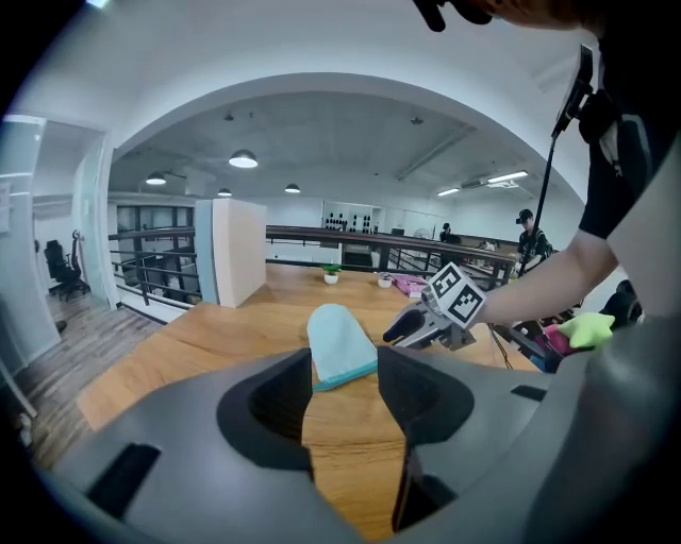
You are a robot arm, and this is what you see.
Input: I want to know how far the pouch at pixel <338, 343> is from the camera. Round it.
Output: 31 cm
Input: How far from the camera would you say the surface at <283, 307> is? Round it.
Output: 48 cm
Input: What's the depth to the surface at <391, 237>? Round it.
Output: 102 cm
Input: Give the depth of the surface at <270, 135> relative to the camera. Round it.
Output: 294 cm
Input: What depth does the camera see the surface at <289, 244> at? Round it.
Output: 593 cm
